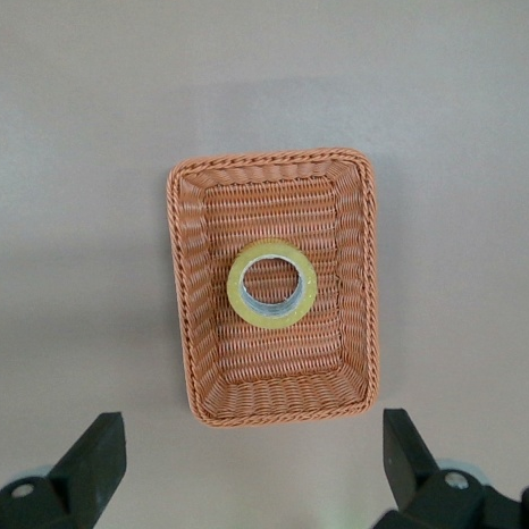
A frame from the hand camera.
Input: Would a 20 centimeters slot accommodate the basket at pixel x=311, y=369 widthwise?
A: No
B: Yes
Output: A
Input: How wide does the tape at pixel x=266, y=316 measure?
A: 3 centimeters
B: 11 centimeters
C: 4 centimeters
D: 7 centimeters
Output: B
Input: Let me know the depth of the tape at pixel x=266, y=316.
A: 55 centimeters
B: 94 centimeters
Output: A
Input: For this image, determine the depth of the basket at pixel x=311, y=369.
A: 105 centimeters
B: 62 centimeters
Output: B
